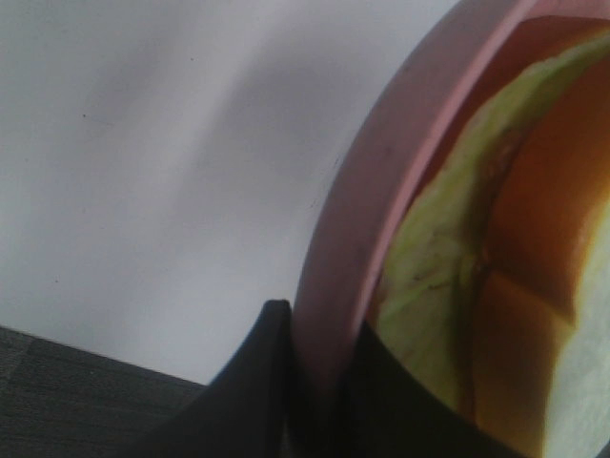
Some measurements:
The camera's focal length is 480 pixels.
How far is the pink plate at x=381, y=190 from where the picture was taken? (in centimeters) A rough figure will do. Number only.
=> 8
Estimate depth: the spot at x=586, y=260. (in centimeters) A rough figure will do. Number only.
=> 9
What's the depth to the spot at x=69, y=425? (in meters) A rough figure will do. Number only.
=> 1.10
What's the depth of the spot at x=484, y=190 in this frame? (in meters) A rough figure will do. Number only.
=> 0.11
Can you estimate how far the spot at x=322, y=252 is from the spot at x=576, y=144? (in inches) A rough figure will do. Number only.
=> 2
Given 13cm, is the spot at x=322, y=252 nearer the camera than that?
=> yes
